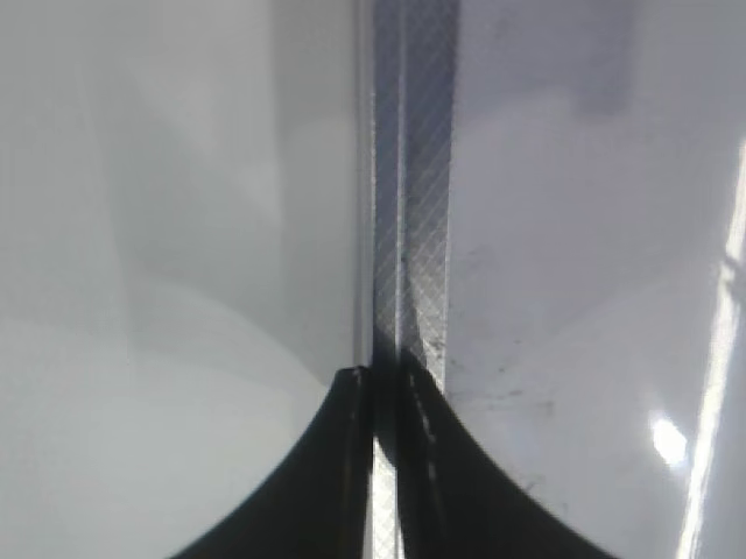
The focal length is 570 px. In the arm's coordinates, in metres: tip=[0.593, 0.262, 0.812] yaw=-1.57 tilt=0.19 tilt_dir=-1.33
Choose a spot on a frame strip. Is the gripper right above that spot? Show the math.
Frame strip: pixel (385, 397)
Where the gripper would land: (362, 362)
Error right in the picture ≈ 0.002 m
Error up in the picture ≈ 0.002 m
Picture right, in the arm's axes = (cos(yaw), sin(yaw)) = (cos(-1.57), sin(-1.57)) = (0.001, -1.000)
Picture up, in the arm's axes = (-sin(yaw), cos(yaw)) = (1.000, 0.001)
Move = error right × picture right + error up × picture up = 0.002 × (0.001, -1.000) + 0.002 × (1.000, 0.001) = (0.002, -0.002) m
New position = tip + move = (0.593, 0.262) + (0.002, -0.002) = (0.595, 0.260) m
Distance to move = √(0.002² + (-0.002)²) = 0.003 m
Lined up (within 0.02 m)? 0.003 < 0.02, so yes
